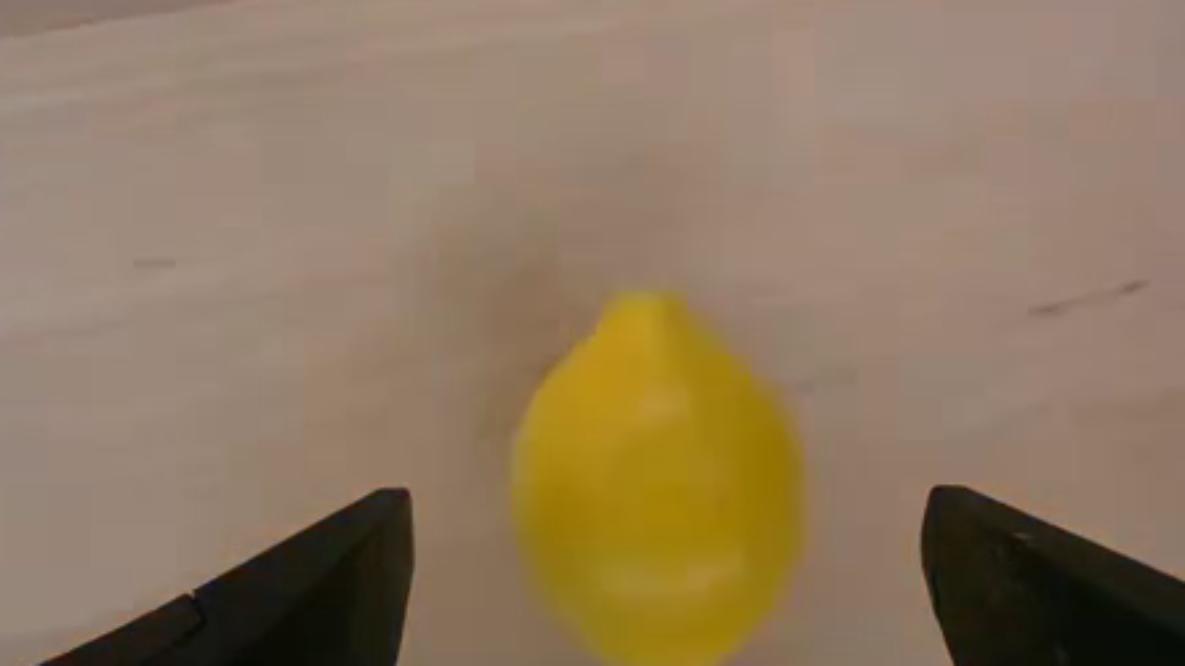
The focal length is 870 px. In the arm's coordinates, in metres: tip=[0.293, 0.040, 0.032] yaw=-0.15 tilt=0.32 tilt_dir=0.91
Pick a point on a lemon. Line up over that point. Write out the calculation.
Lemon: at (661, 496)
Going straight down, the gripper lands at: (633, 510)
Error right in the picture ≈ 0.004 m
Error up in the picture ≈ 0.002 m
Picture right, in the arm's axes = (cos(yaw), sin(yaw)) = (cos(-0.15), sin(-0.15)) = (0.989, -0.149)
Picture up, in the arm's axes = (-sin(yaw), cos(yaw)) = (0.149, 0.989)
Move = error right · picture right + error up · picture up = 0.004 · (0.989, -0.149) + 0.002 · (0.149, 0.989) = (0.004, 0.001) m
Target = tip + move = (0.293, 0.040) + (0.004, 0.001) = (0.297, 0.041) m
Distance to move = √(0.004² + 0.001²) = 0.004 m
Already lined up (within 0.02 m)? 0.004 < 0.02, so yes
